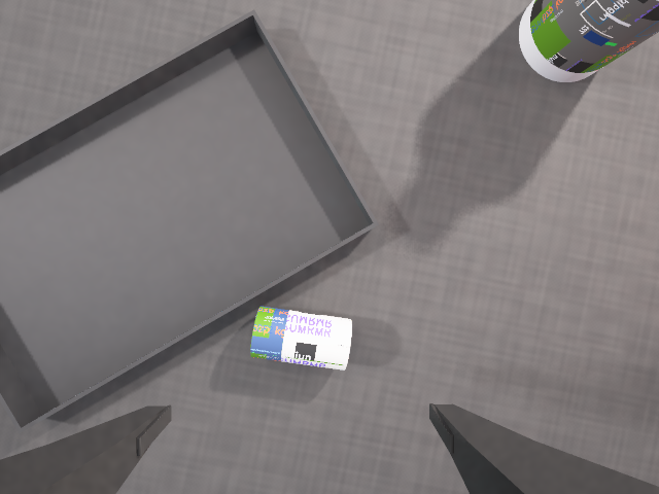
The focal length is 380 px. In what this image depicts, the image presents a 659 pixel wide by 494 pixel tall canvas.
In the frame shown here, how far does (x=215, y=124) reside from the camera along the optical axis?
0.26 metres

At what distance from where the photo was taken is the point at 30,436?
0.861 ft

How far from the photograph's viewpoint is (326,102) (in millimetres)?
270

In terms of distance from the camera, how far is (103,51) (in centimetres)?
26.5

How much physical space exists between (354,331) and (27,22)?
1.021 ft

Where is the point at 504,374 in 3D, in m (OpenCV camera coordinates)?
(0.124, 0.090, 0.272)

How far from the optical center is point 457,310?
27.2cm

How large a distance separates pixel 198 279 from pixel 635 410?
32.4 centimetres

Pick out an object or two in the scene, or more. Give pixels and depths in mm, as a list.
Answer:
- battery (301, 338): 236 mm

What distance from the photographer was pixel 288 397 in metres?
0.27

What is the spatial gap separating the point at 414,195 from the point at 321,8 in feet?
0.48

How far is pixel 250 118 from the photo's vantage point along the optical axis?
265 mm

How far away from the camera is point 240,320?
0.27m

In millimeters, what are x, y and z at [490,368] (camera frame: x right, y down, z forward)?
(114, 87, 272)

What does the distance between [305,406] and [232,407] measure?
0.167 feet
